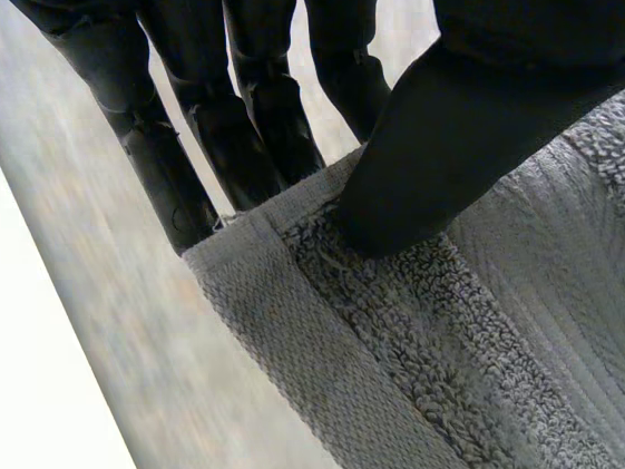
Pixel x=29, y=81 closer than 1 m to the lens? Yes or no?

yes

Pixel x=154, y=315 closer than 0.3 m to the lens? Yes or no?

no

Pixel x=171, y=335 closer than 1 m to the lens? Yes or no?

yes

Pixel x=64, y=277 closer than 0.3 m to the lens? Yes or no?

no

Pixel x=187, y=447 closer than 0.4 m to the lens? Yes or no?

no

Pixel x=166, y=271 closer than 1 m to the lens? Yes or no?

yes

is the camera less than 0.39 m away from pixel x=15, y=119
Yes or no?

no

If I drew a straight line from pixel x=15, y=119 to pixel x=154, y=315, how long would it be? Round it. Tell me briefly.

It's about 0.37 m.

